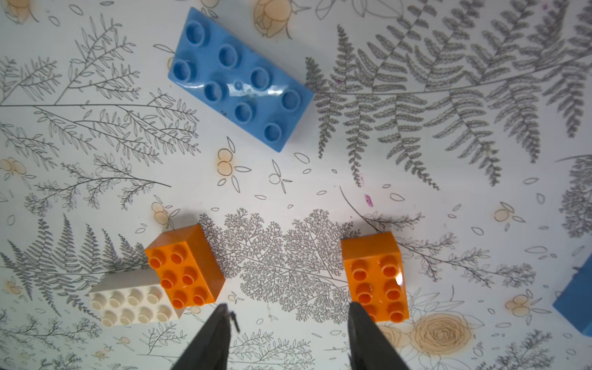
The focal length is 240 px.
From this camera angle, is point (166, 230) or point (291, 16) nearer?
point (291, 16)

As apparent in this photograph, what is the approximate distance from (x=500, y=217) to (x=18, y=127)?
30.1cm

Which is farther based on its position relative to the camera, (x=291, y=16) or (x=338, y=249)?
(x=338, y=249)

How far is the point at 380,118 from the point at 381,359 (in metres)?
0.099

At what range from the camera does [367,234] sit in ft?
0.500

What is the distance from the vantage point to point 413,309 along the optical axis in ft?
0.560

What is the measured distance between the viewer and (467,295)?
16.3 cm

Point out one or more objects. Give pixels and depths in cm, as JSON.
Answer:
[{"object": "white brick", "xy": [133, 302], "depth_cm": 16.4}]

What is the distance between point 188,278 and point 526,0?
8.62 inches

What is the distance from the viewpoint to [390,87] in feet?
0.396

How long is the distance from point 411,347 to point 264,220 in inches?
5.65

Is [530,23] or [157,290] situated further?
[157,290]

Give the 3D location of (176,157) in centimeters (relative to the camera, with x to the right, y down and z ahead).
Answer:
(-7.4, -1.6, 14.5)

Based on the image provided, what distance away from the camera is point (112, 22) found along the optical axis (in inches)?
4.69

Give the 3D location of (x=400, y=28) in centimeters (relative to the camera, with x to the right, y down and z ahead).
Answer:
(4.8, -6.8, 11.1)

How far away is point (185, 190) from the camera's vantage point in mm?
153

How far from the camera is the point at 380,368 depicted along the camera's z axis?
0.215 ft

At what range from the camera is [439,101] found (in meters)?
0.122
